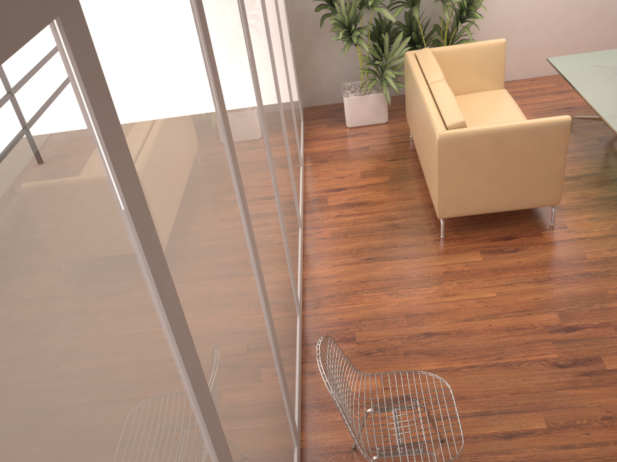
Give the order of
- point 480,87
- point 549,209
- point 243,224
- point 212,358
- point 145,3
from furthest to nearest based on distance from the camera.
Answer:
point 480,87 → point 549,209 → point 243,224 → point 212,358 → point 145,3

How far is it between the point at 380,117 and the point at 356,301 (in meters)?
2.82

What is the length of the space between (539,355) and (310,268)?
169cm

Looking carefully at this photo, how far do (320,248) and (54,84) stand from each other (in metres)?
3.81

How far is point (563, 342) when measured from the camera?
11.6ft

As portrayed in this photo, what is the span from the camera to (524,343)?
357 centimetres

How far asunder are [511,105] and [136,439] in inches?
194

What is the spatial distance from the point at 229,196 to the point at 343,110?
16.2 ft

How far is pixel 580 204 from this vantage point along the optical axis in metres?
4.71

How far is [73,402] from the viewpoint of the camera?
0.81 m

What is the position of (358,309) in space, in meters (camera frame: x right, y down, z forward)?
(0.32, 0.50, 4.02)

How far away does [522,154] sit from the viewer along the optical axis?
4.23 metres

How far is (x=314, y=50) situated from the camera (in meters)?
6.75

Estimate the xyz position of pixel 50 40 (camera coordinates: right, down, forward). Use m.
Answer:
(-0.36, -0.27, 0.91)

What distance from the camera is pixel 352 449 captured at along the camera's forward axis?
121 inches

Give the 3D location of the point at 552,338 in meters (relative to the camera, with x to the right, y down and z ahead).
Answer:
(1.41, 0.62, 3.57)

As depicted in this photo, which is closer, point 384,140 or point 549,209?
point 549,209

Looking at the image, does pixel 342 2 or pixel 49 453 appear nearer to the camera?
pixel 49 453

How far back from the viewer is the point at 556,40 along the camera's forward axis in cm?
670

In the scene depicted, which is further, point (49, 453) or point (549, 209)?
point (549, 209)

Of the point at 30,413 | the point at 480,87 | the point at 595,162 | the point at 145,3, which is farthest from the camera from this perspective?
the point at 480,87

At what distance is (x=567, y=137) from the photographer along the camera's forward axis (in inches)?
164

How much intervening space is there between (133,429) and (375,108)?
5.63 m
